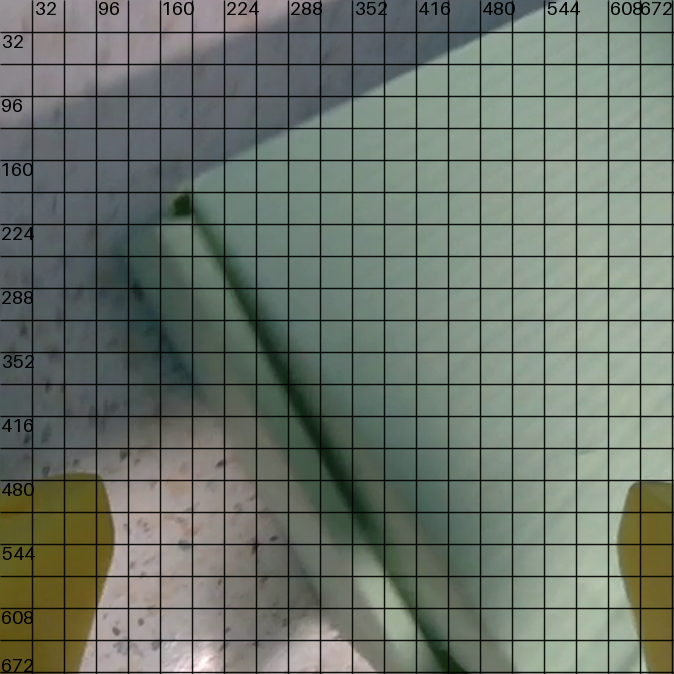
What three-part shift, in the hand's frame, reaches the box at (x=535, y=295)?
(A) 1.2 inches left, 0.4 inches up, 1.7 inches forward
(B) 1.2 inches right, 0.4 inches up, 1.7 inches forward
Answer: B
